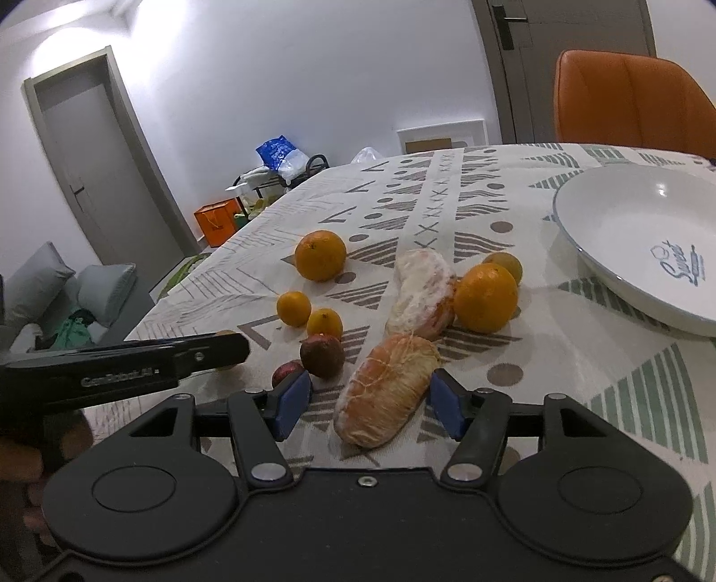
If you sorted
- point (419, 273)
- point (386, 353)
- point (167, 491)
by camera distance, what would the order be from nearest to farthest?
1. point (167, 491)
2. point (386, 353)
3. point (419, 273)

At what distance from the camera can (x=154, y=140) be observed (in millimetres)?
2081

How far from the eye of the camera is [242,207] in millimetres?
2089

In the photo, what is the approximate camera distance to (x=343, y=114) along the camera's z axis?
1.669m

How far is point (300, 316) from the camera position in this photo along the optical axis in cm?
23.6

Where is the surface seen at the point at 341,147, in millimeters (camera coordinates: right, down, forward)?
(-153, -866, 1810)

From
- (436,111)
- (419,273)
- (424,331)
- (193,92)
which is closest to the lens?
(424,331)

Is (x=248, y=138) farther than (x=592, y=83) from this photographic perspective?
Yes

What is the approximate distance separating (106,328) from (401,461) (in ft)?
5.502

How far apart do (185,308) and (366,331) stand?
215 mm

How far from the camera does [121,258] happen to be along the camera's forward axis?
80.96 inches

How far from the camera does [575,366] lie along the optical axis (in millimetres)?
148

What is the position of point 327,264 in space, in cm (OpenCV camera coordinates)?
(-3.2, -2.5, 26.8)

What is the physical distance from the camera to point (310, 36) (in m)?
1.391

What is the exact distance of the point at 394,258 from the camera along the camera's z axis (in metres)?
0.273

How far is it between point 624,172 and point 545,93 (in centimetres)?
145.5

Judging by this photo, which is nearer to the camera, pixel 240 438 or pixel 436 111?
pixel 240 438

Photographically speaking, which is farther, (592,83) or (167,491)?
(592,83)

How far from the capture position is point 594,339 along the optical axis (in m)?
0.154

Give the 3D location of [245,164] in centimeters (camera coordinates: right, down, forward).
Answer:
(-85.1, -92.2, 210.5)

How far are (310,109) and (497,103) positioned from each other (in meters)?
1.040

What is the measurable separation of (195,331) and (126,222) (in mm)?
2570

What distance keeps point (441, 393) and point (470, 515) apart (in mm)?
74
